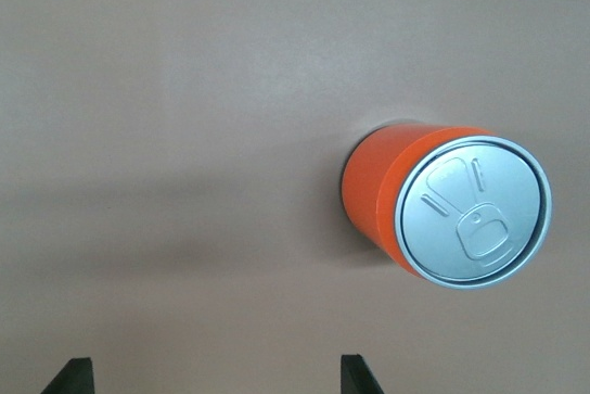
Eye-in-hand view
How far the fingers are from the grey lid @ x=473, y=213? A rough figure will do. Spell it out.
Answer:
Three hundred seventy-one millimetres.
How far to the side of the end effector does the orange can @ x=451, y=199 lie? A rough figure will do. Spell it out.
Answer:
Two hundred twenty-seven millimetres to the right.
I want to know how far the orange can @ x=451, y=199 is from the camera. A rough figure will do. Spell it out.
Answer:
Four hundred thirty-two millimetres.
